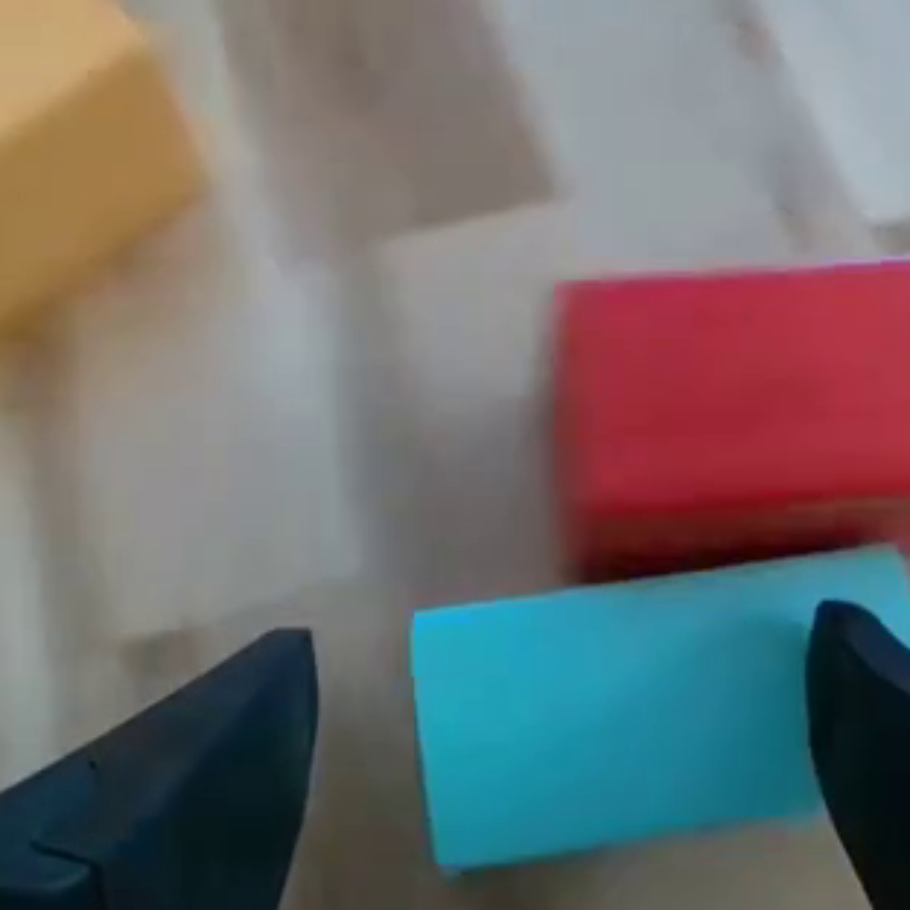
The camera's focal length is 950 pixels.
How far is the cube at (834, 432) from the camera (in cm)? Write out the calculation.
Physical size ≈ 2.9 cm
Edge pixels: (820, 270), (844, 543)
Size in pixels = sqrt((844 - 820)^2 + (543 - 270)^2) = 274 px
Depth = focal length * physical size / size in pixels = 950 * 2.9 / 274 = 10.1 cm
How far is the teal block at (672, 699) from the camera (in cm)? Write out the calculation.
Physical size ≈ 2.6 cm
Edge pixels: (655, 580), (692, 831)
Size in pixels = sqrt((692 - 655)^2 + (831 - 580)^2) = 254 px
Depth = focal length * physical size / size in pixels = 950 * 2.6 / 254 = 9.7 cm
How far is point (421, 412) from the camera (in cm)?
12.5
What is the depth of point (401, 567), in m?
0.119
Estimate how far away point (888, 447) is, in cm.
9.2
